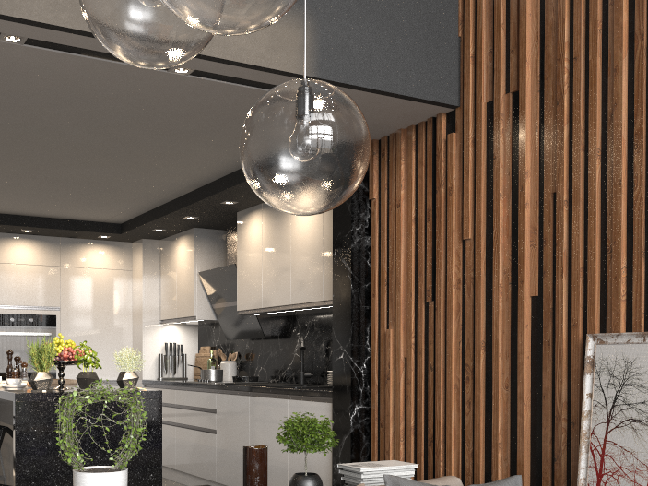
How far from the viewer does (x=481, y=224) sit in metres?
4.12

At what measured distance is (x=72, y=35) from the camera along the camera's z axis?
3361 mm

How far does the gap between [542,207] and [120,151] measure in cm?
265

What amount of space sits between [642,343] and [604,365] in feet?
0.64

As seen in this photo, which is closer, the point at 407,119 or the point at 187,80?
the point at 187,80

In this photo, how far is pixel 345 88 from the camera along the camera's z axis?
406cm

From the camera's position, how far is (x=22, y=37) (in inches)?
133

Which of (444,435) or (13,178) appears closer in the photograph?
(444,435)

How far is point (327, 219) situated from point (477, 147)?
151 centimetres

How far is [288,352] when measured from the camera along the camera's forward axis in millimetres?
6601

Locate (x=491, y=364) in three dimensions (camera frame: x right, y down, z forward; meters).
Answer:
(0.83, 0.60, 4.00)

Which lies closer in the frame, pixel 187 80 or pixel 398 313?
pixel 187 80

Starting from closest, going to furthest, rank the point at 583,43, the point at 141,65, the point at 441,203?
the point at 141,65 → the point at 583,43 → the point at 441,203

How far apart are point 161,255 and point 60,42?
4.71m

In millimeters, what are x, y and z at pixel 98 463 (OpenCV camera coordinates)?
(-1356, 1312, 4643)

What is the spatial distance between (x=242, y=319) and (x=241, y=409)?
1.12 m

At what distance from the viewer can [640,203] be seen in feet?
11.1

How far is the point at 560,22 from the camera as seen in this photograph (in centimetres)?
383

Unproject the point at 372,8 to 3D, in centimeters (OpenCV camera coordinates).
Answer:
(23, -110, 413)

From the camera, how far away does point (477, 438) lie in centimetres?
398

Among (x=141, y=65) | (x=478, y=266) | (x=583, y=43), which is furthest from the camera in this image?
(x=478, y=266)

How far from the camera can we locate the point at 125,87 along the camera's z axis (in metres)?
3.97

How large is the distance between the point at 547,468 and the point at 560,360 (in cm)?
50
